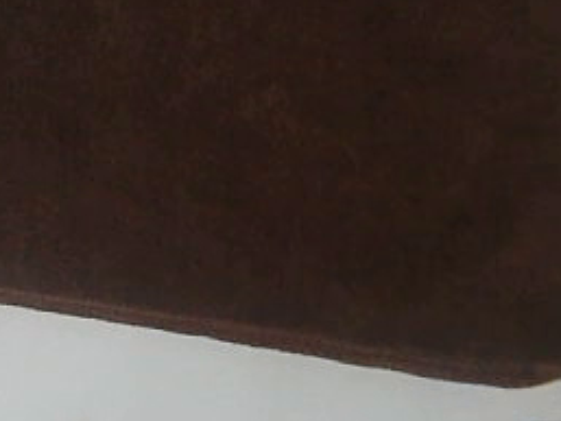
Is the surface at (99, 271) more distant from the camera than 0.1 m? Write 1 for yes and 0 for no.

1

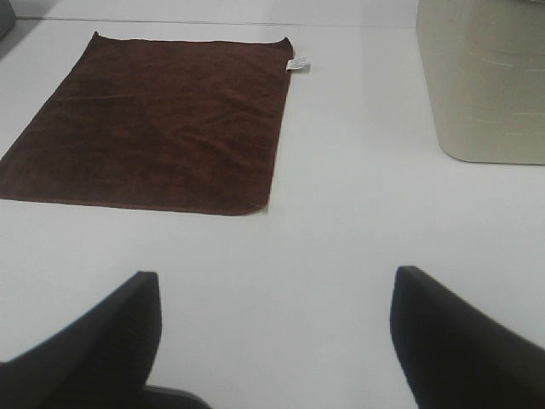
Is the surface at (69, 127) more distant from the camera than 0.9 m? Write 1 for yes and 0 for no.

0

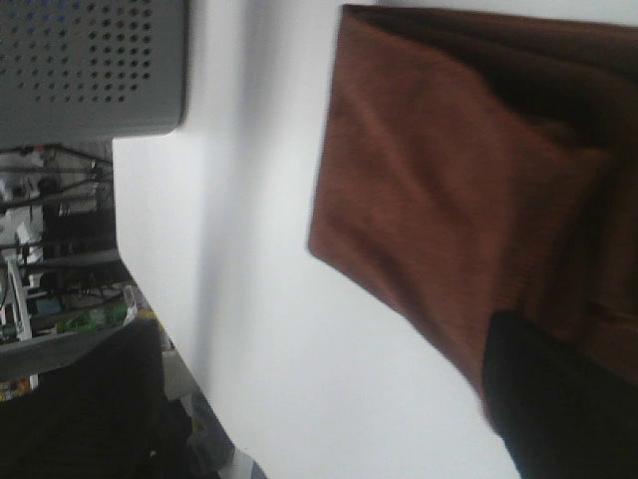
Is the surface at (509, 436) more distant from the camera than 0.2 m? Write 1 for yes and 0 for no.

0

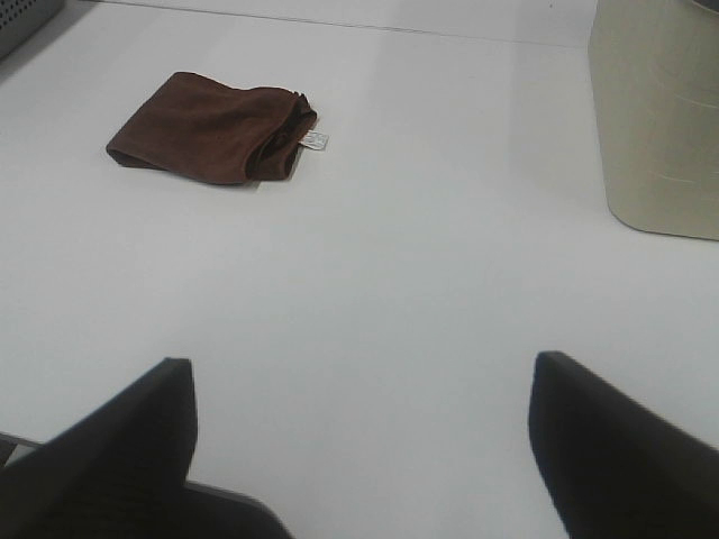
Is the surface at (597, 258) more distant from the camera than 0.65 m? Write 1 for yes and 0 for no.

0

